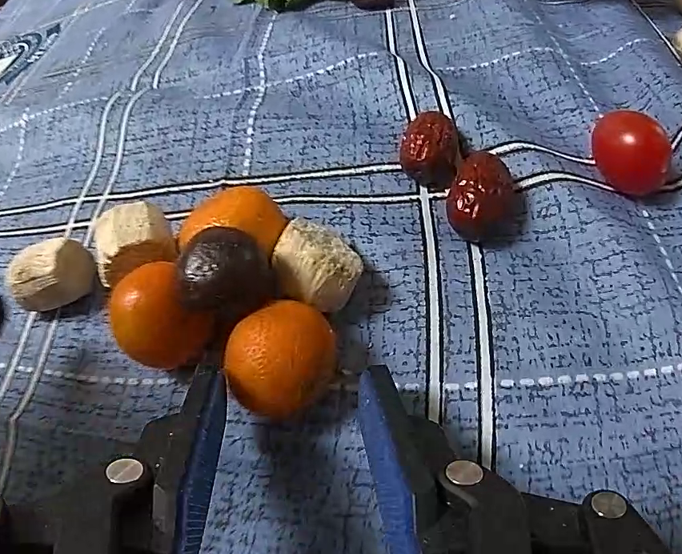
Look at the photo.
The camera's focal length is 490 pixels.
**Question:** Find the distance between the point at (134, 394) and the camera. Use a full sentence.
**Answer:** The point at (134, 394) has a depth from the camera of 147mm.

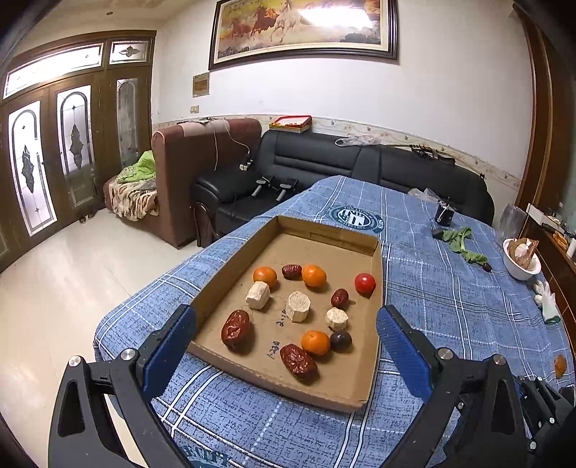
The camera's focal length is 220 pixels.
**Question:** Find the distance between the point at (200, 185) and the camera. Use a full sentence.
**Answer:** The point at (200, 185) has a depth from the camera of 1431mm.

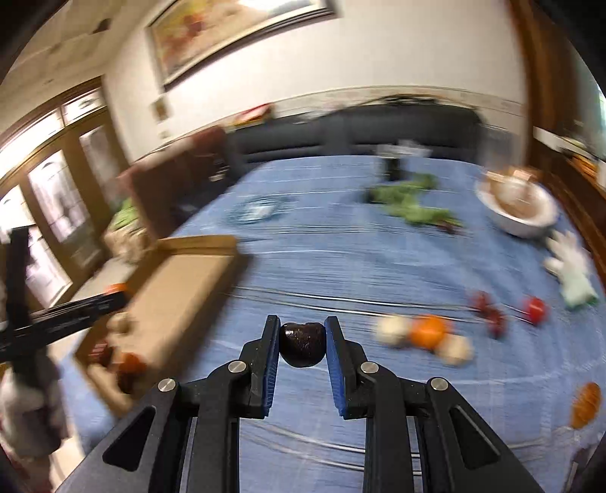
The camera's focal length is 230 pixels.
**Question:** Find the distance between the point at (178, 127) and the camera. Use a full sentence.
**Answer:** The point at (178, 127) has a depth from the camera of 1948mm.

